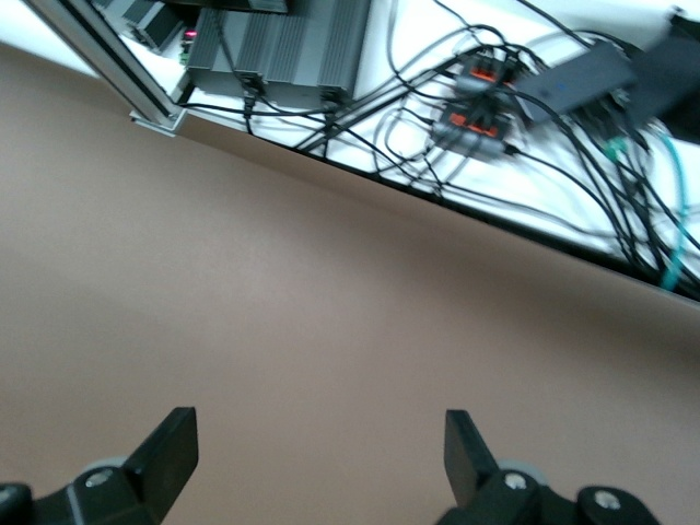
Depth estimate for point (216, 433), please. I need it in metres. A rough figure will do. -> ~0.50 m
Give the range difference of point (69, 171) relative to point (79, 456). I need it in metres. A rough figure will do. -> ~0.11 m
How far apart, point to point, are point (458, 387) and point (366, 159)? I need it in metres. A rough figure will do. -> ~0.32 m
Estimate, in the real 3D scene, the distance from point (263, 342) to point (79, 456). I need it in metres. A rough figure will do. -> ~0.26 m
What's the distance between point (69, 171) and point (388, 483)? I need it in metres. A rough figure will do. -> ~0.62 m
hey which is further back, point (458, 387) or point (366, 159) -> point (366, 159)
Please report the distance between the lens and point (263, 342). I need it in metres. A rough figure will do. -> ~0.53 m
